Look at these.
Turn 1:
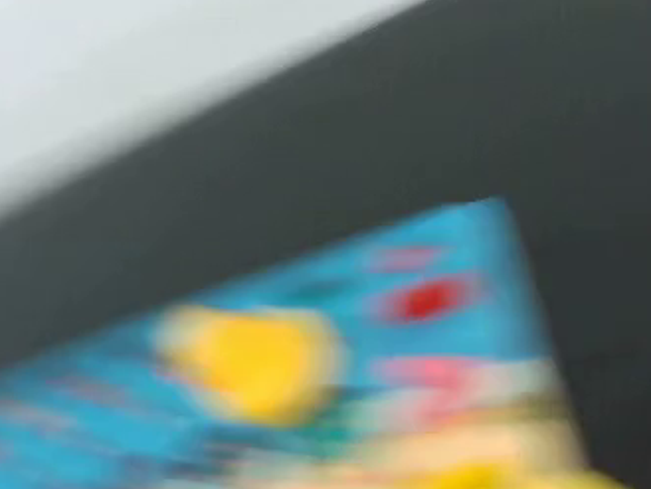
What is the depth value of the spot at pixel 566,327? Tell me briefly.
Depth: 41.0 centimetres.
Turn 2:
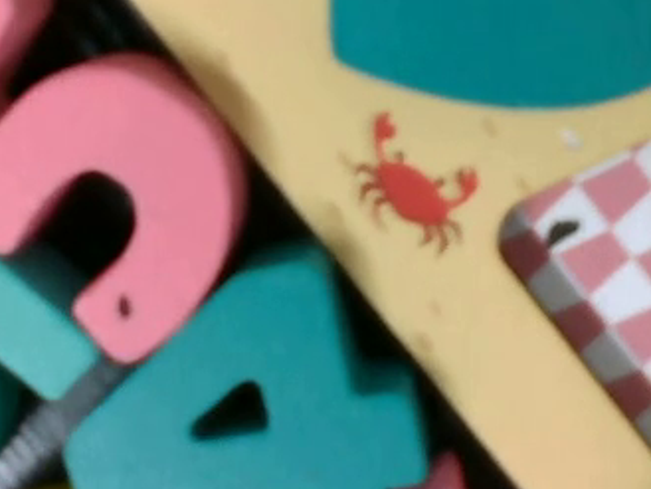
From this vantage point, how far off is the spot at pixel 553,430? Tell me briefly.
It's 12.8 centimetres away.
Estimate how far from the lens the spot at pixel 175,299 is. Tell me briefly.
12.4 centimetres.
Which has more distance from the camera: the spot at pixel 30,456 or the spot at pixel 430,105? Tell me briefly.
The spot at pixel 30,456 is further.
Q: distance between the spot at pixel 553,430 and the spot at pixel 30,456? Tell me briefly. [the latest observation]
That's roughly 6.3 centimetres.
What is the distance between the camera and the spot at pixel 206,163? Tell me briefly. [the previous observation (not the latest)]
59.1 centimetres from the camera.
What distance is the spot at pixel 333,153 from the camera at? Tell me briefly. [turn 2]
Looks like 12.3 centimetres.
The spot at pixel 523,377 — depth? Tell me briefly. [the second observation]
12.7 centimetres from the camera.
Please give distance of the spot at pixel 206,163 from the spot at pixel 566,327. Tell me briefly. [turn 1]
The distance is about 23.8 centimetres.
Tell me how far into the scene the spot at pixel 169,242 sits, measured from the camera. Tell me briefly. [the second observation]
It's roughly 12.2 centimetres from the lens.
